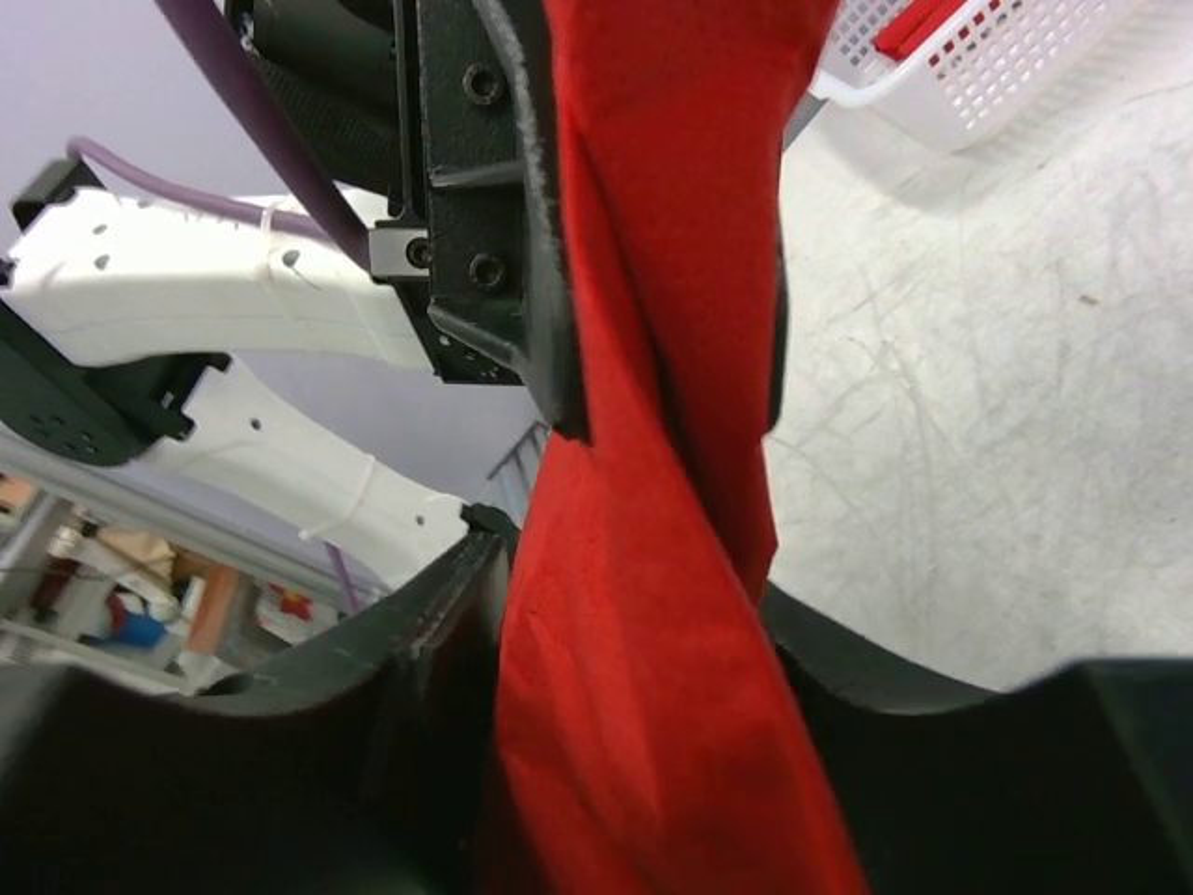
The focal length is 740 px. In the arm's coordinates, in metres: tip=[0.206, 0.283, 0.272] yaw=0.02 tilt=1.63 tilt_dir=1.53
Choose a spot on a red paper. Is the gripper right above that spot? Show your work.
Red paper: at (627, 638)
Going straight down, the gripper lands at: (1102, 835)
Gap right in the picture ≈ 0.044 m (as if seen from straight overhead; perspective puts the point's pixel left of the landing spot)
Gap up in the picture ≈ -0.055 m (as if seen from straight overhead; perspective puts the point's pixel above the landing spot)
Picture right, in the arm's axes = (cos(yaw), sin(yaw)) = (cos(0.02), sin(0.02)) = (1.000, 0.020)
Picture up, in the arm's axes = (-sin(yaw), cos(yaw)) = (-0.020, 1.000)
Move = gap right × picture right + gap up × picture up = 0.044 × (1.000, 0.020) + (-0.055) × (-0.020, 1.000) = (0.045, -0.054) m
New position = tip + move = (0.206, 0.283) + (0.045, -0.054) = (0.251, 0.229) m
Length of the move = √(0.045² + (-0.054)²) = 0.070 m
Lined up (within 0.02 m)? 0.070 ≥ 0.02, so no
